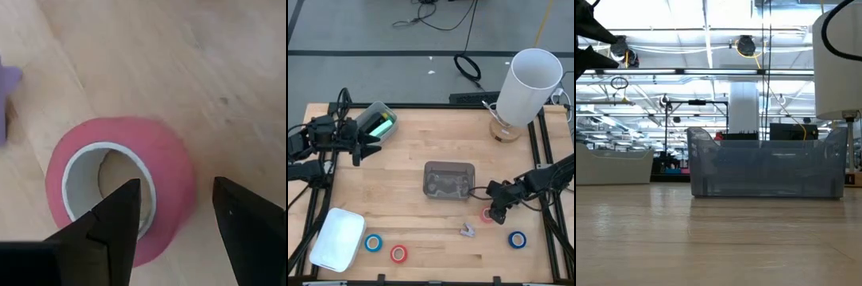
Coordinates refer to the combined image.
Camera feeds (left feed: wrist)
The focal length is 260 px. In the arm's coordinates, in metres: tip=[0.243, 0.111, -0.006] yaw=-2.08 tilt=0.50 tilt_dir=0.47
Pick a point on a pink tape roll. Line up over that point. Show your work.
Pink tape roll: pixel (173, 178)
Going straight down, the gripper lands at: (177, 187)
Offset right in the image: about 0.002 m
Offset up in the image: about 0.006 m
Image right, in the arm's axes = (cos(yaw), sin(yaw)) = (cos(-2.08), sin(-2.08)) = (-0.487, -0.873)
Image up, in the arm's axes = (-sin(yaw), cos(yaw)) = (0.873, -0.487)
Move = offset right * image right + offset up * image up = 0.002 * (-0.487, -0.873) + 0.006 * (0.873, -0.487) = (0.004, -0.005) m
Target = tip + move = (0.243, 0.111) + (0.004, -0.005) = (0.247, 0.106) m
Distance to move = sqrt(0.004^2 + (-0.005)^2) = 0.006 m
Lined up before moving (within 0.02 m)? 0.006 < 0.02, so yes
